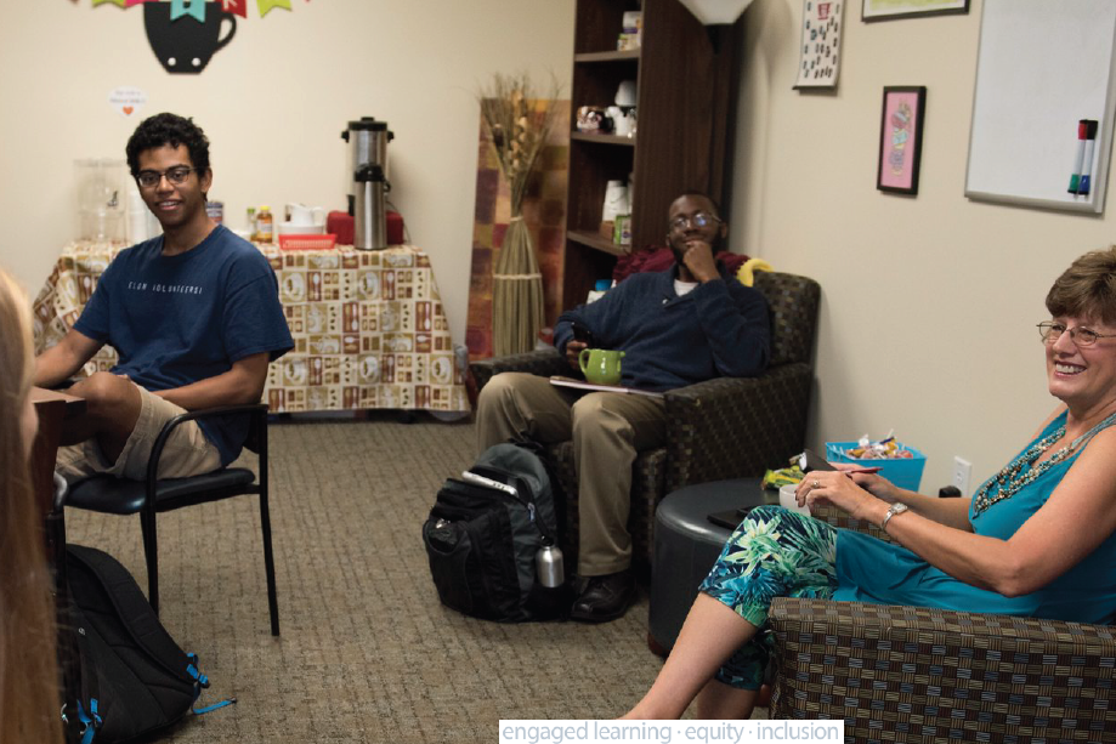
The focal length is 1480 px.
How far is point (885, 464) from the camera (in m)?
3.314
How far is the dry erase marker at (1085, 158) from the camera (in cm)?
306.8
